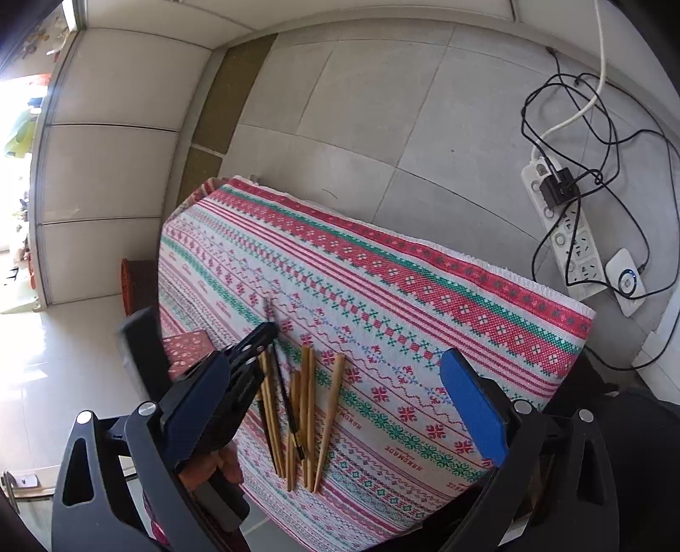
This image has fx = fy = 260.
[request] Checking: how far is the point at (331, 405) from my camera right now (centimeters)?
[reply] roughly 23.0 centimeters
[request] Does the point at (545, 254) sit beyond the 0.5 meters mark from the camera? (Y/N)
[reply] N
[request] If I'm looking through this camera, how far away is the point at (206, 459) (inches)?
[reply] roughly 5.4 inches
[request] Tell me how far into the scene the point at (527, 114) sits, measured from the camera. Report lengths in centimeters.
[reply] roughly 26.9 centimeters
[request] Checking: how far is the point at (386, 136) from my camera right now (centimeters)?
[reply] roughly 43.2 centimeters
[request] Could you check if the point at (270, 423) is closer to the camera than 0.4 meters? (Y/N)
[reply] Y
